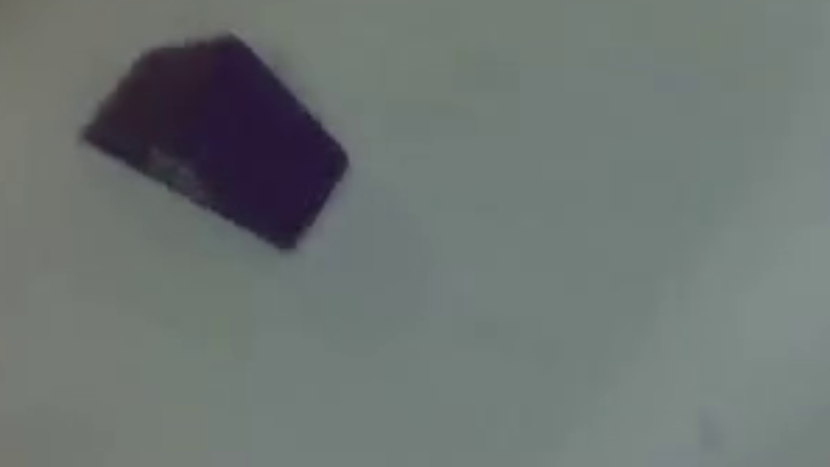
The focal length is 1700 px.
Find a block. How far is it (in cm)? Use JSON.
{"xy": [222, 144], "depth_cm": 37.7}
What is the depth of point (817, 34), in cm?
42.8
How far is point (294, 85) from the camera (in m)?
0.409
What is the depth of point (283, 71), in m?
0.411
